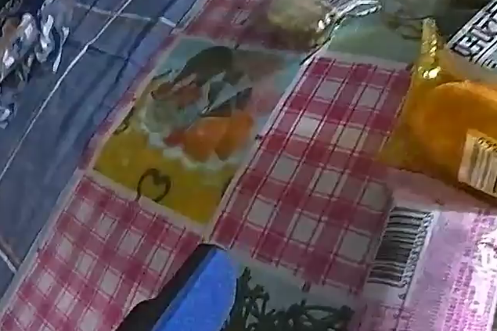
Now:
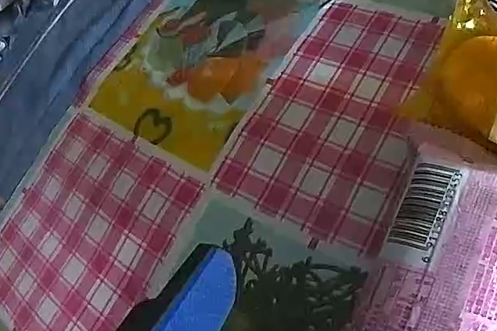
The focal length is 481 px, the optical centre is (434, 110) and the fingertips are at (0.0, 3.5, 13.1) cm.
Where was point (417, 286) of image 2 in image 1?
[395, 320]
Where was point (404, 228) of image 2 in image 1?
[381, 269]
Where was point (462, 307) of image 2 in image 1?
out of view
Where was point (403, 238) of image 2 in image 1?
[381, 278]
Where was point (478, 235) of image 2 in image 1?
[449, 270]
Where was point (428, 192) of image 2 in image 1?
[402, 234]
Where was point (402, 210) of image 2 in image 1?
[380, 253]
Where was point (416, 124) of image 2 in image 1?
[392, 170]
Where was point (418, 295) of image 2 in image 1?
[396, 329]
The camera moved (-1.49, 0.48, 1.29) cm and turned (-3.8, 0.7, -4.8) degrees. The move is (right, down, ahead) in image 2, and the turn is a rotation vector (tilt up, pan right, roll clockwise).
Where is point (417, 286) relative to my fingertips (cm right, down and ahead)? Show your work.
In image 1: (395, 320)
Lens distortion: noticeable, but triangulation still works here
Without the rotation = (395, 320) rotated by (3.8, -0.7, 4.8) degrees = (374, 279)
Parallax in x = 374 - 417 = -43 px
Pixels from centre = 374 - 434 = -60 px
Depth = (focal length * move right - pixels from centre * move ahead) / parallax = (481 * (-1.49) - (-60) * 1.29) / (-43) = (-716.69 - (-77.4)) / (-43) = -639.29 / (-43) = 14.9 cm
Right of the camera ~ -0.6 cm
Down from the camera ~ 5.7 cm
From the fingertips = (right, down, depth) - fingertips = (-0.6, 5.7, 14.9) - (0.0, 3.5, 13.1) = (-0.6, 2.2, 1.8) cm
Between the fingers? no
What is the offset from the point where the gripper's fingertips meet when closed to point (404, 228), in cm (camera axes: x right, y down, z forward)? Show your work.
In image 1: (381, 269)
Lens distortion: too large to triangulate
Depth by eye ~ 15.2 cm
Right of the camera = (x - centre x) * depth / focal length = (404 - 434) * 15.2 / 481 = -0.9 cm
Down from the camera = (y - centre y) * depth / focal length = (228 - 110) * 15.2 / 481 = 3.7 cm
From the fingertips = (right, down, depth) - fingertips = (-0.9, 3.7, 15.2) - (0.0, 3.5, 13.1) = (-0.9, 0.2, 2.1) cm
Between the fingers? no
